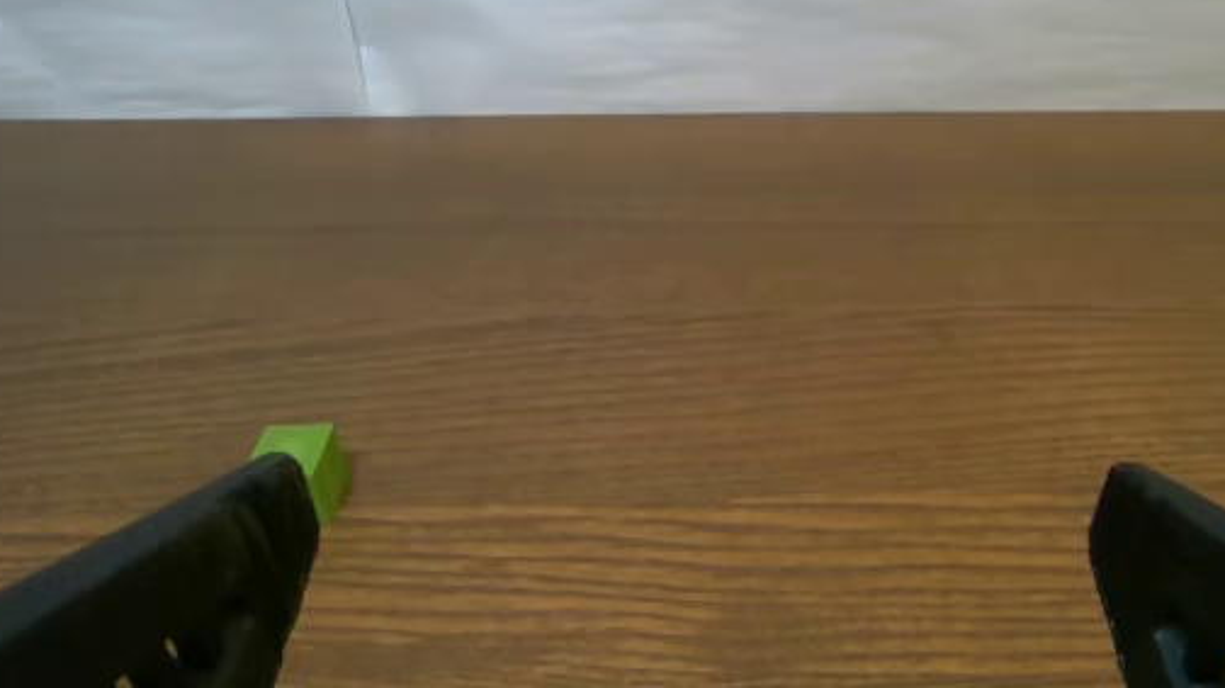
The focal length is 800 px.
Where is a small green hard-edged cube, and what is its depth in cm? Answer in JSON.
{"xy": [322, 453], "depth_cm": 29.7}
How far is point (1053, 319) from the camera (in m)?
0.411
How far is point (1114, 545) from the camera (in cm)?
9.3
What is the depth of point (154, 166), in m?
0.550
